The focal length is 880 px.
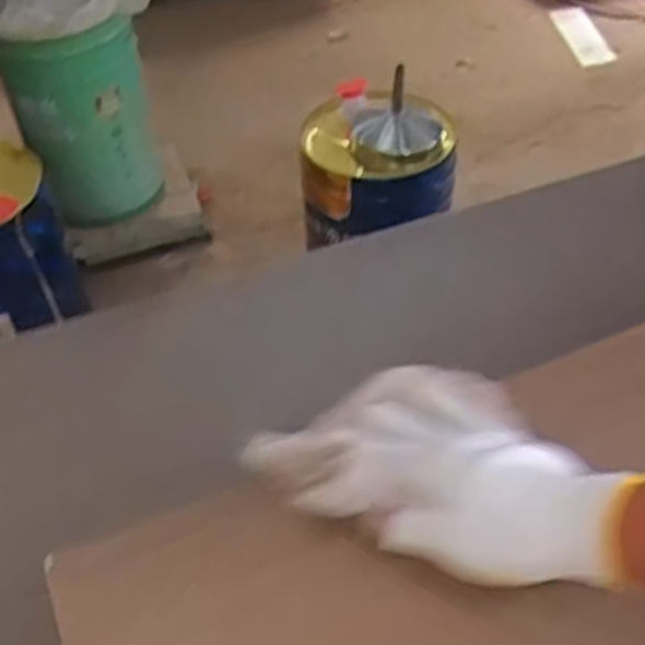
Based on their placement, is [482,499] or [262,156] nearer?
[482,499]

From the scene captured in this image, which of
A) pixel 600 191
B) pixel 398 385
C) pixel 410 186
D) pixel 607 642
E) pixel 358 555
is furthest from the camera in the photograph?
pixel 410 186

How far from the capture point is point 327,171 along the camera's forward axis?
136.8 cm

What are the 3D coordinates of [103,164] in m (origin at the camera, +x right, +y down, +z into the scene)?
(-0.410, -0.295, 1.633)

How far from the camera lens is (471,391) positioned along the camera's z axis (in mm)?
595

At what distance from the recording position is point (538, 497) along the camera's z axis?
18.68 inches

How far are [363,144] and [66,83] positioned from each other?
1.828ft

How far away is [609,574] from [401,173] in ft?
3.17

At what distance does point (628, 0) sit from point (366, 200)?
4.529ft

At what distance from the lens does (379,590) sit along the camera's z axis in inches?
19.33

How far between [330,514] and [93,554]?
0.15 meters

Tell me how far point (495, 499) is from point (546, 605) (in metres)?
0.06

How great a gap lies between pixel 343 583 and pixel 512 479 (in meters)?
0.11

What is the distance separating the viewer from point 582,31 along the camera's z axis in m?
2.25

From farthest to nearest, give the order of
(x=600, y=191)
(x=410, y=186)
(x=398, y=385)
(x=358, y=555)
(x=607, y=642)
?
(x=410, y=186) → (x=600, y=191) → (x=398, y=385) → (x=358, y=555) → (x=607, y=642)

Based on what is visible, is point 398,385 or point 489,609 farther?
point 398,385

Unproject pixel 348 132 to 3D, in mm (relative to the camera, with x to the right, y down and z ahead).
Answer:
(40, -296, 1367)

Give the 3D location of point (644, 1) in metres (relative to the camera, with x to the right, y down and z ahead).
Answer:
(0.836, -0.834, 2.278)

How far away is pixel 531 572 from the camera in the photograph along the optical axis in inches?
18.30

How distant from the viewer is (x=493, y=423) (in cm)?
57.5

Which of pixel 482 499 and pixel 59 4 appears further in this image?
pixel 59 4

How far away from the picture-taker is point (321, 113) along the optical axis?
1.46m

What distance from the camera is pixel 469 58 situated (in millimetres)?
2267
